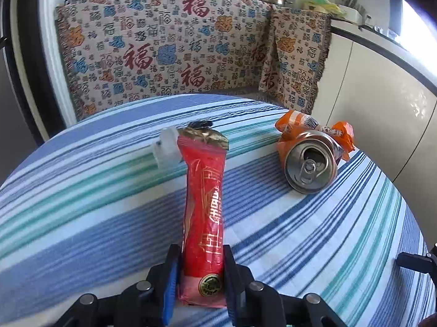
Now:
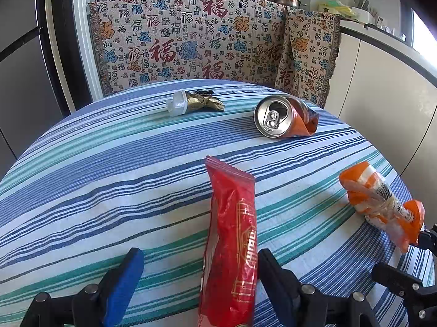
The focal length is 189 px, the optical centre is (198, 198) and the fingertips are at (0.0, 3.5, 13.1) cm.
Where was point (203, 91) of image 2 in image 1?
[199, 122]
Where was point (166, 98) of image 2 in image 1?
[147, 130]
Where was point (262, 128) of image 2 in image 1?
[293, 183]
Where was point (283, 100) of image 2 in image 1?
[320, 146]
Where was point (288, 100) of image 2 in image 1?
[323, 142]
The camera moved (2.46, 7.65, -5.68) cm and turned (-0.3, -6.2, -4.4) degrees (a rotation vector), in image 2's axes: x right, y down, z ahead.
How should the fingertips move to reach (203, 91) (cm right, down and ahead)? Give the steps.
In image 1: (199, 122)
Lens distortion: too large to triangulate
Estimated depth ~ 25.2 cm
Right of the camera ~ 0.7 cm
Down from the camera ~ -16.2 cm
From the fingertips = (right, down, depth) - fingertips = (0.7, -16.2, 25.2) - (0.0, 3.5, 13.1) = (0.7, -19.7, 12.1) cm
Is that point where the fingertips would close? no
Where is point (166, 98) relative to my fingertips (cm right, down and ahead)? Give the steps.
In image 1: (147, 130)
Lens distortion: too large to triangulate
Estimated depth ~ 28.4 cm
Right of the camera ~ -5.5 cm
Down from the camera ~ -17.0 cm
From the fingertips = (right, down, depth) - fingertips = (-5.5, -17.0, 28.4) - (0.0, 3.5, 13.1) = (-5.5, -20.5, 15.3) cm
Is that point where the fingertips would close? no
